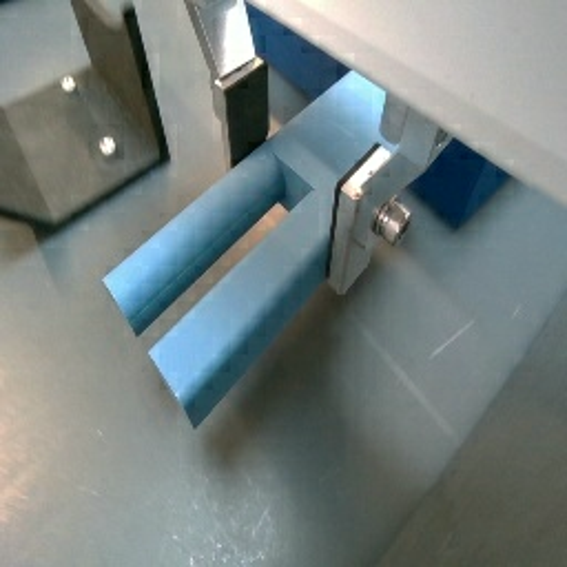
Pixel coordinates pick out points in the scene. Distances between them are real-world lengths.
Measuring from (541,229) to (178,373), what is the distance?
8.32 inches

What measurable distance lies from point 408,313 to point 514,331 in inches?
2.04

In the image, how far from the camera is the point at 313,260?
13.0cm

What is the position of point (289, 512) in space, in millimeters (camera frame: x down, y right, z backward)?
(68, 5, -136)

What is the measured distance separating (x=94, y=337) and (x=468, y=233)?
21.0 cm

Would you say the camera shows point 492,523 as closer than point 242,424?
Yes

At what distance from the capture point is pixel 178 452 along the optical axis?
0.485 feet

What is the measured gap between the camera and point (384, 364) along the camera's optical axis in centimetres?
16.4

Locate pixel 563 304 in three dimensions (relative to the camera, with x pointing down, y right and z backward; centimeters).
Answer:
(0.8, 14.0, -16.8)

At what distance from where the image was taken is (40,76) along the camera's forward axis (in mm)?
287

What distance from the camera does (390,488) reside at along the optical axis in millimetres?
139

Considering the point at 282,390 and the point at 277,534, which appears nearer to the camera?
the point at 277,534

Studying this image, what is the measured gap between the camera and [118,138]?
0.236m

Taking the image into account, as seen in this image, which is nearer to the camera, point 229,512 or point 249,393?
point 229,512

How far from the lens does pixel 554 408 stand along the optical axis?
0.129 meters

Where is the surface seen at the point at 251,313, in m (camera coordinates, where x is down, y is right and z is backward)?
(0.008, -0.009, -0.119)

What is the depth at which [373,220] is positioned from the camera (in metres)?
0.117

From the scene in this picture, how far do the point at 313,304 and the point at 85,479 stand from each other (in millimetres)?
119

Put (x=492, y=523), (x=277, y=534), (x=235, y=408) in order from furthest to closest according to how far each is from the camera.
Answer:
(x=235, y=408) → (x=277, y=534) → (x=492, y=523)

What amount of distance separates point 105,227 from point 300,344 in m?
0.131

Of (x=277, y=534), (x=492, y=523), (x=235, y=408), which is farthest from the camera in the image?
(x=235, y=408)

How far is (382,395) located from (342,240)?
6.6 centimetres

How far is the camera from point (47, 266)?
0.195 meters
